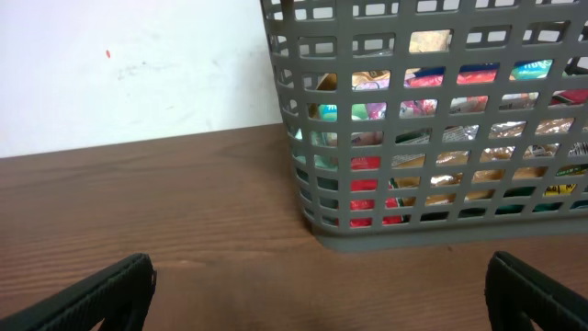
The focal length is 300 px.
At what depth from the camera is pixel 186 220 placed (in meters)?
0.380

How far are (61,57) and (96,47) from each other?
0.209ft

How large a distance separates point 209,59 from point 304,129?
1.251 ft

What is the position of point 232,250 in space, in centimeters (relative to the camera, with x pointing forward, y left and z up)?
(33.1, 7.1, -9.4)

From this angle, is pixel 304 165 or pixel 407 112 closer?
pixel 407 112

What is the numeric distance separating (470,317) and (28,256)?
1.526 ft

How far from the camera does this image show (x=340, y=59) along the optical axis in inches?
7.50

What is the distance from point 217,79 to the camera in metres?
0.557

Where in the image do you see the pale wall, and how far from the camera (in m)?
(138, 74), 0.533 m

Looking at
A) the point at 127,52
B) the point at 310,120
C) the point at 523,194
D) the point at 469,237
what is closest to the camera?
the point at 310,120

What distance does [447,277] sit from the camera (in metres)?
0.284

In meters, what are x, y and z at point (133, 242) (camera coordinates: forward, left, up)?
(0.352, 0.193, -0.090)

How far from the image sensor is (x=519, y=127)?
0.235m

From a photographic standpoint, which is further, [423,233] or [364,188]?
[423,233]

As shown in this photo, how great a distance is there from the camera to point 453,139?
23.5cm

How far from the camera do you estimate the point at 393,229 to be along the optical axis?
0.294m

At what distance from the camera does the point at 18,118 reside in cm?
54.3

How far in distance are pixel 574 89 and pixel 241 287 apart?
0.314 metres
